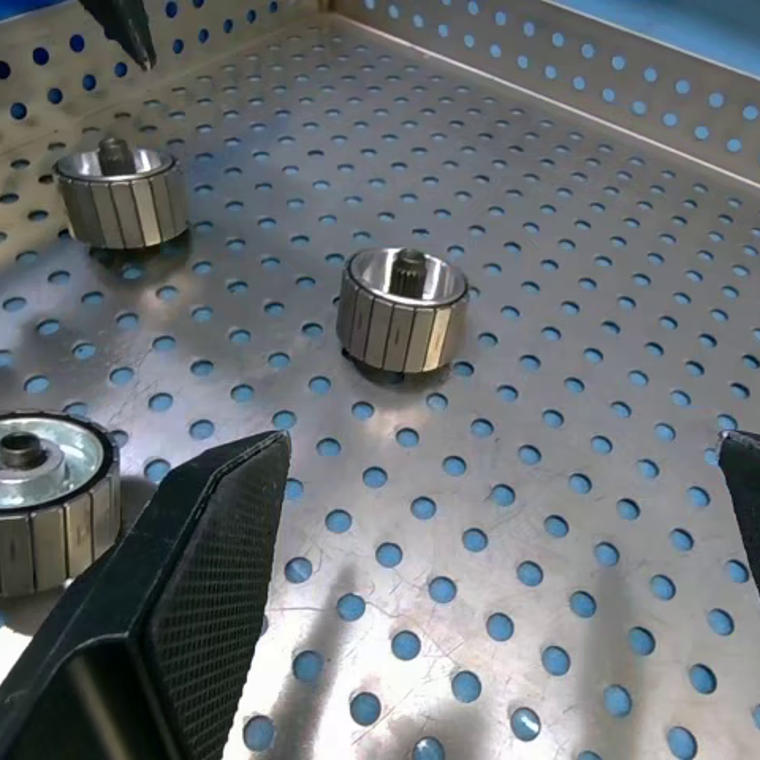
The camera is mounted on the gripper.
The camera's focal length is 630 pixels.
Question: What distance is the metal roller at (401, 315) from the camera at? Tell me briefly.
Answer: 16.7 centimeters from the camera.

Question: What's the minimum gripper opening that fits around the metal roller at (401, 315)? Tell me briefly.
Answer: About 3.6 centimeters across.

